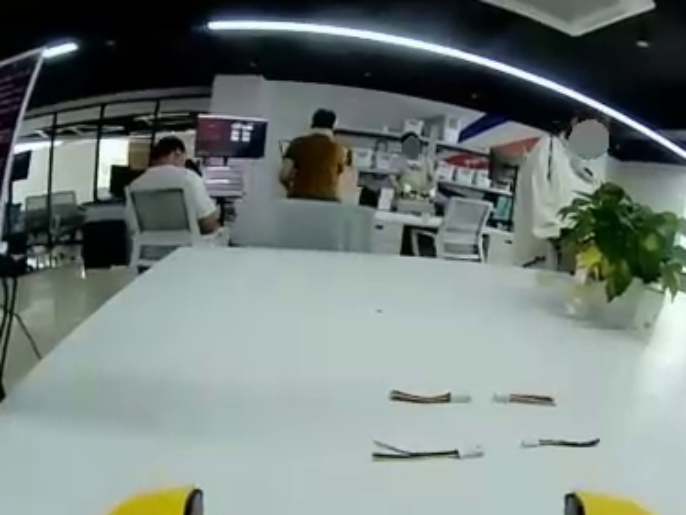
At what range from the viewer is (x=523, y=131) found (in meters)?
6.006

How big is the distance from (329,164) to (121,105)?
15.955 ft

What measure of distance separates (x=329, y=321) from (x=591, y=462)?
1.434ft

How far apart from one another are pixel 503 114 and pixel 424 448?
6.399m

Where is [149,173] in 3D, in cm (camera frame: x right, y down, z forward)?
(-114.5, -53.0, 205.8)

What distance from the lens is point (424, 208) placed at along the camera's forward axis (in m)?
4.349

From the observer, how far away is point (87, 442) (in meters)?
0.261

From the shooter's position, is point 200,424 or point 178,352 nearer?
point 200,424

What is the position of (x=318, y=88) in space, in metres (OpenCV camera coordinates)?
(-0.433, -2.623, 5.604)

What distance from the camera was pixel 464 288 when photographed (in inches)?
36.85

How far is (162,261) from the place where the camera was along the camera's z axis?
0.986m

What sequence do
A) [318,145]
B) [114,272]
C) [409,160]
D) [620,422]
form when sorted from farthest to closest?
[409,160] > [114,272] > [318,145] > [620,422]

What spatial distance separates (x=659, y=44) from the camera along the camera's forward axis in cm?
226.5

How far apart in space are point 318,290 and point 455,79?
539.2cm

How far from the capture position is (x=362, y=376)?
0.440 m

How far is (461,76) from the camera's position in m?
4.971

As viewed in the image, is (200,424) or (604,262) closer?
(200,424)

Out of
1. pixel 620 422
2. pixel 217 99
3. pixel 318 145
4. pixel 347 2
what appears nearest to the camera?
pixel 620 422

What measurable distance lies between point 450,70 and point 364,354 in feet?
17.569

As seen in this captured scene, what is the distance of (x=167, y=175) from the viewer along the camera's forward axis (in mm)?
2061

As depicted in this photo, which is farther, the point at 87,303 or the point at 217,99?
the point at 217,99

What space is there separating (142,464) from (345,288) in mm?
606

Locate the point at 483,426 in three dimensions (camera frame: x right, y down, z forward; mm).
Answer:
(140, 168, 344)
